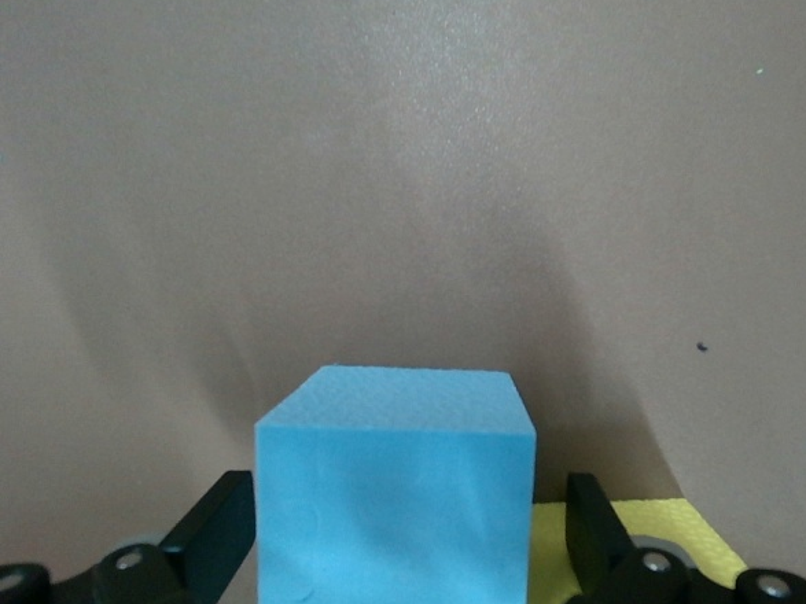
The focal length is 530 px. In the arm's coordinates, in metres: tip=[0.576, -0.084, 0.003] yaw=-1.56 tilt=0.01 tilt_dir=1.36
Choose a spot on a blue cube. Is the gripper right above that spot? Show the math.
Blue cube: pixel (394, 508)
Where the gripper would land: (410, 507)
Gap right in the image: about 0.001 m
Gap up in the image: about 0.024 m
Image right, in the arm's axes = (cos(yaw), sin(yaw)) = (cos(-1.56), sin(-1.56)) = (0.011, -1.000)
Image up, in the arm's axes = (-sin(yaw), cos(yaw)) = (1.000, 0.011)
Move = gap right * image right + gap up * image up = 0.001 * (0.011, -1.000) + 0.024 * (1.000, 0.011) = (0.024, -0.001) m
New position = tip + move = (0.576, -0.084) + (0.024, -0.001) = (0.600, -0.085) m
Length of the move = sqrt(0.024^2 + (-0.001)^2) = 0.024 m
Lined up (within 0.02 m)? 0.024 >= 0.02, so no
